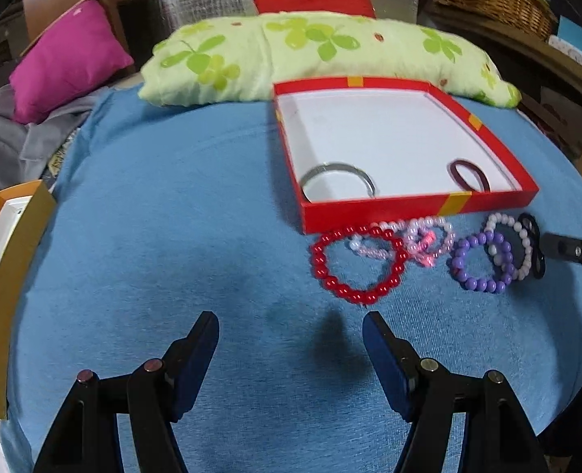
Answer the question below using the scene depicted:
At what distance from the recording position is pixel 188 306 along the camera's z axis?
0.516 ft

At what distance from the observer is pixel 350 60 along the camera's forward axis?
0.320 meters

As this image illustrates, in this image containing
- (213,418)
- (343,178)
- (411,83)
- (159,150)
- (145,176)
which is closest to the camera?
(213,418)

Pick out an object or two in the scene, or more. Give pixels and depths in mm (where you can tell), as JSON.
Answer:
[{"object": "red box", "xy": [411, 211], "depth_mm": 173}, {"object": "black hair tie", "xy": [537, 253]}, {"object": "maroon band", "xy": [470, 174]}, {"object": "red bead bracelet", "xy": [356, 262]}, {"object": "silver bangle", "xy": [339, 176]}]

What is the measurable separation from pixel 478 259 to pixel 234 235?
19.7 cm

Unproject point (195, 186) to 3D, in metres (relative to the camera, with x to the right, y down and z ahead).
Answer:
(-0.094, -0.051, 0.233)

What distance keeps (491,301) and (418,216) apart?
90mm

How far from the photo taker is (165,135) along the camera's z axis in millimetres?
322

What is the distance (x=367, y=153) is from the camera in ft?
0.767

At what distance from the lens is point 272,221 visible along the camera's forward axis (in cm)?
19.5

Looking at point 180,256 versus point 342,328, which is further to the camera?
point 180,256

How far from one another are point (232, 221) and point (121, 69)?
0.663m

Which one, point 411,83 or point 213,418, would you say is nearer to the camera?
point 213,418

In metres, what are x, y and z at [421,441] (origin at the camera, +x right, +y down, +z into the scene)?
(0.033, 0.050, 0.039)

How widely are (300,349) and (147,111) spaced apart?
18.62 inches

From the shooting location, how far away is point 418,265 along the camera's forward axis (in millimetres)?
161

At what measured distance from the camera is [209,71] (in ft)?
0.995

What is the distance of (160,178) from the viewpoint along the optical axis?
0.251 meters
